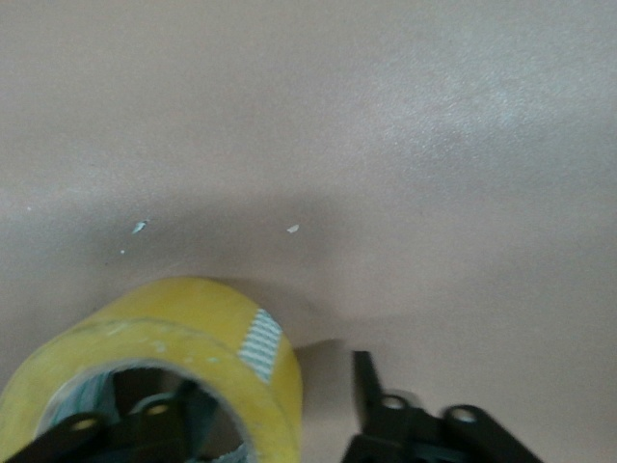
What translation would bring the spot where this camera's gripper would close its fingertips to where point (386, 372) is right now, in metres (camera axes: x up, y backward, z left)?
(-0.002, -0.001, -0.044)

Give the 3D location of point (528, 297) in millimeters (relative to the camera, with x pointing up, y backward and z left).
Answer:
(-28, -159, -94)

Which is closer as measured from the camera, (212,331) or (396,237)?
(212,331)

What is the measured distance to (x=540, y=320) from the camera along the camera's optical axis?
0.161 meters

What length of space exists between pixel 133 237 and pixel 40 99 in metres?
0.066

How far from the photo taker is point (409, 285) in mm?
160

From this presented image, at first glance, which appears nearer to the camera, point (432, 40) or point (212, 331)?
point (212, 331)

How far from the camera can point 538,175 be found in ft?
0.498

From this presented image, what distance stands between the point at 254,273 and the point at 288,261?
1.5 centimetres

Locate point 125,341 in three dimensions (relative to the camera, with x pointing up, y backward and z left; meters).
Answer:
(-0.031, -0.106, 0.053)

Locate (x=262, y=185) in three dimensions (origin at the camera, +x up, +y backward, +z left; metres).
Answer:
(0.020, -0.154, 0.020)

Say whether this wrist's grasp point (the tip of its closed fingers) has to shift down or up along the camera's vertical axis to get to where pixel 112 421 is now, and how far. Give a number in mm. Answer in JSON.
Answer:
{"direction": "down", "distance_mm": 21}

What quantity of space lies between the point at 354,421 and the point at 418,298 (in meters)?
0.063

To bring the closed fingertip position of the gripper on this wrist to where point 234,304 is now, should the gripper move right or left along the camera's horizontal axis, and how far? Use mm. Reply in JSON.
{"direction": "left", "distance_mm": 19}

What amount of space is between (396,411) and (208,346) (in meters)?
0.058

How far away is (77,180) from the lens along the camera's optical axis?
0.510 feet

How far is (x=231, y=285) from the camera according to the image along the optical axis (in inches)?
6.33

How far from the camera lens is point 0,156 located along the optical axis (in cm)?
15.4

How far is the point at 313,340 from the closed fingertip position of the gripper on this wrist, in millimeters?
17

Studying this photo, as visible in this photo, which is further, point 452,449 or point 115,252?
point 115,252

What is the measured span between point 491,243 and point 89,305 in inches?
6.93

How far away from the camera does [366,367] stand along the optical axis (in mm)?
141

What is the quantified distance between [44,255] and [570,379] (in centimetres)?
23.8

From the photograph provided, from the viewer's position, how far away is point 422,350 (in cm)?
16.4

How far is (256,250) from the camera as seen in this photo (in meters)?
0.158
